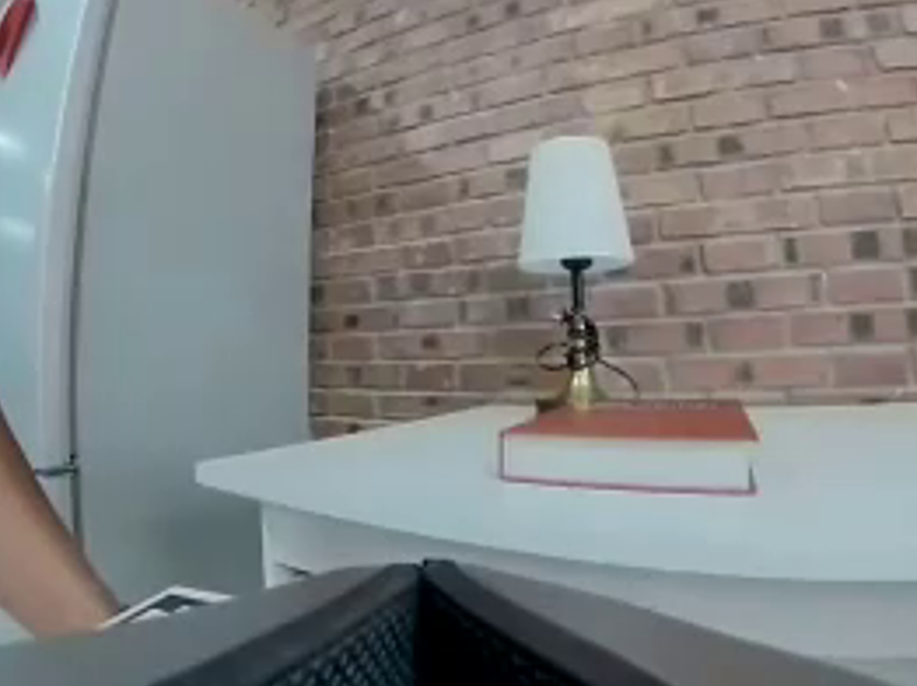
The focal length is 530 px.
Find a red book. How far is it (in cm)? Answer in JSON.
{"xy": [694, 449], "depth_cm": 30.7}
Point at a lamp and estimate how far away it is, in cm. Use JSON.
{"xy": [572, 225], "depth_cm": 68.0}
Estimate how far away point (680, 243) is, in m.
0.797
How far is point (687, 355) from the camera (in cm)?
78.1
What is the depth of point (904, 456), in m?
0.332
